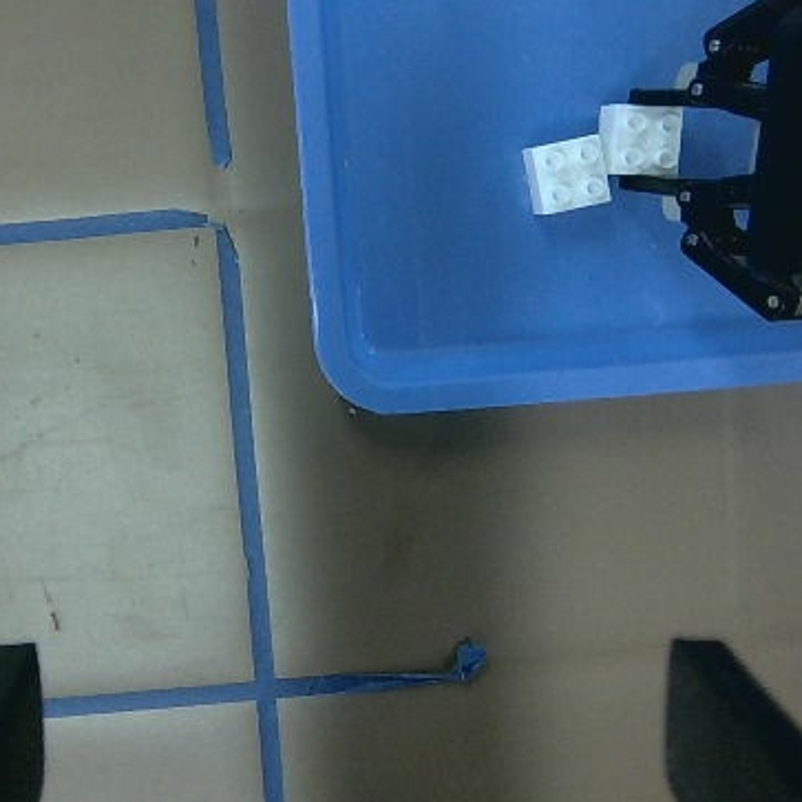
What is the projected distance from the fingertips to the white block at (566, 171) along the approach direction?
327 mm
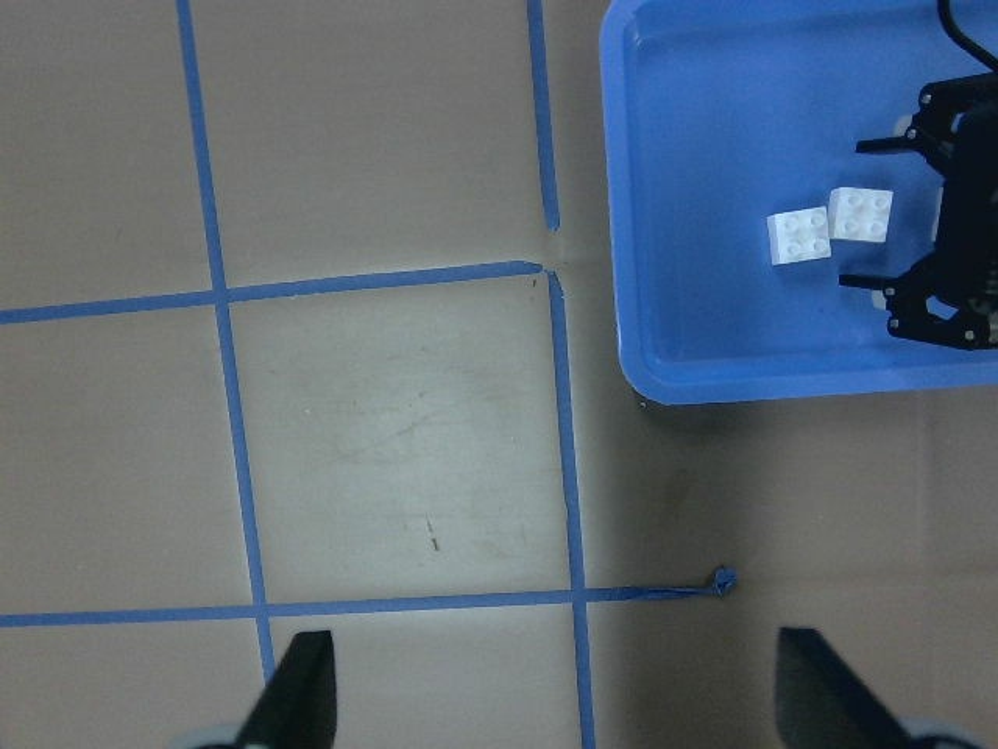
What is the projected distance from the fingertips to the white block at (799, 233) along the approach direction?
318 mm
